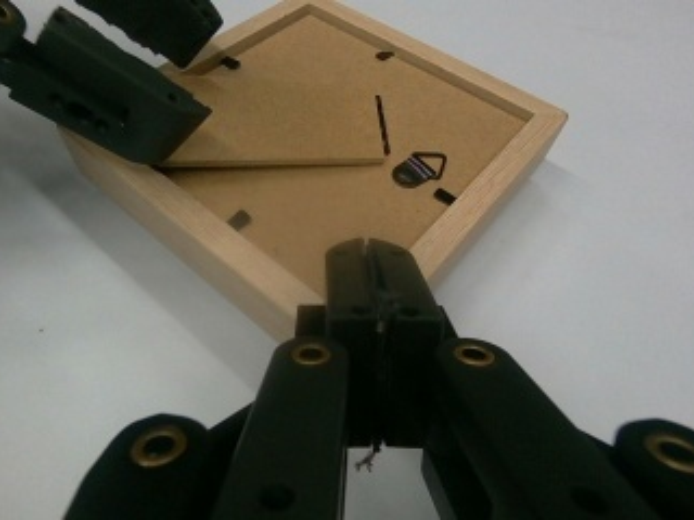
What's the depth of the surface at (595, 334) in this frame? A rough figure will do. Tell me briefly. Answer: Close to 152 mm.
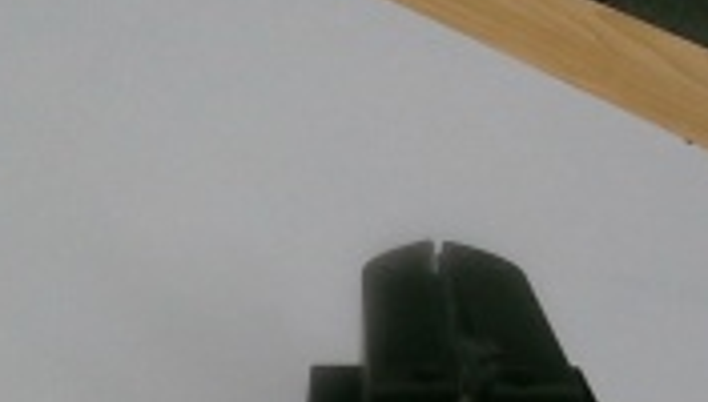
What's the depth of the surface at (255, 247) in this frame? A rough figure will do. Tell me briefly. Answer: Close to 281 mm.
